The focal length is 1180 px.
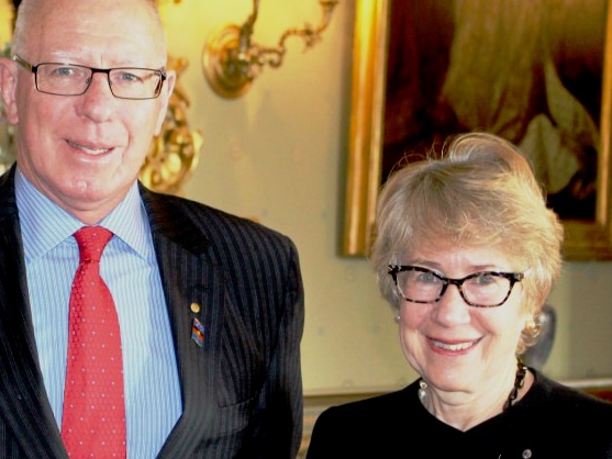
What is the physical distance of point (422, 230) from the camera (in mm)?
2027

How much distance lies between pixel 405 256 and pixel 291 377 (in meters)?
0.45

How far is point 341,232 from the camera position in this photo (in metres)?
5.30

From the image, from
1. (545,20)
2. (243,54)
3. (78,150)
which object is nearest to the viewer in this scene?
(78,150)

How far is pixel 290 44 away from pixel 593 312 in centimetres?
244

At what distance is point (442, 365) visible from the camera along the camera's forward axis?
200 centimetres

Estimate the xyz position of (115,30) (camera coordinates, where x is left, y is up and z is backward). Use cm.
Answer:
(33, 35, -205)

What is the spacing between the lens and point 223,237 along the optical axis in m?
2.29

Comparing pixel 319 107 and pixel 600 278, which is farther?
pixel 600 278

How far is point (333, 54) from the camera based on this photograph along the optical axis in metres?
5.24

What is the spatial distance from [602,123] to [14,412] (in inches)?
188

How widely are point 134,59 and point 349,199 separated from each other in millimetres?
3205

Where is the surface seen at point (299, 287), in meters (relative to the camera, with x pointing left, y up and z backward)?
(0.01, -0.12, -2.37)

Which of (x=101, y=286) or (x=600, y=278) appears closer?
(x=101, y=286)

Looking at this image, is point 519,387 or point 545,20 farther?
point 545,20

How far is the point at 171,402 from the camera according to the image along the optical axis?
2055 mm

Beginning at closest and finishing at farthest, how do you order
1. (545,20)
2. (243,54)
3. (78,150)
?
(78,150)
(243,54)
(545,20)

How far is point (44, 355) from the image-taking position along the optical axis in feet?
6.57

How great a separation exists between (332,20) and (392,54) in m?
0.31

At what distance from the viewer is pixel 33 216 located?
2.08 meters

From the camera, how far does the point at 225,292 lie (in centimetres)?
221

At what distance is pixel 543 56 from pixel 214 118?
1.92m

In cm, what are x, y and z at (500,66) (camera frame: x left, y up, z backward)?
(-93, 78, -577)
